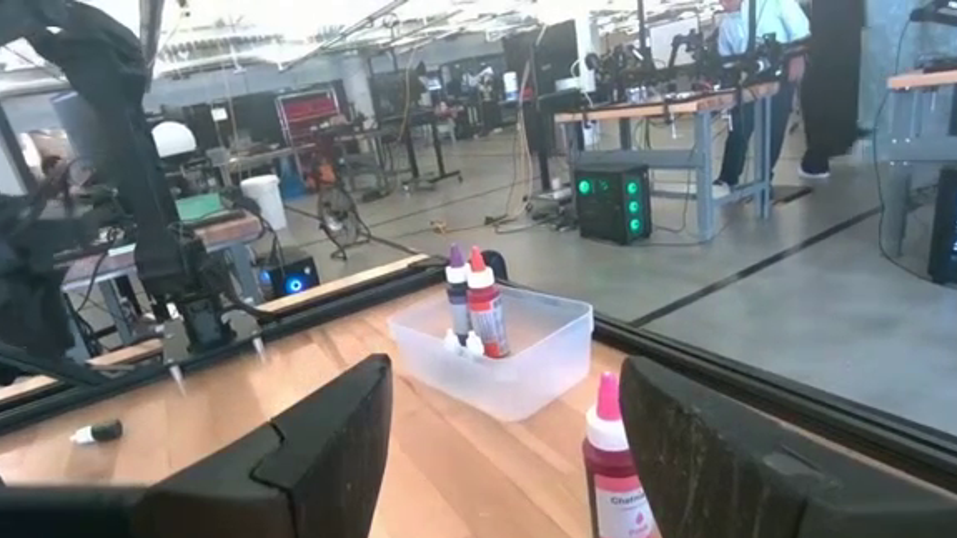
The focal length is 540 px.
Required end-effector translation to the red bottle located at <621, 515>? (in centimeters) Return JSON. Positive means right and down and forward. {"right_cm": 8.3, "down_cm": 16.2, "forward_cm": 14.0}
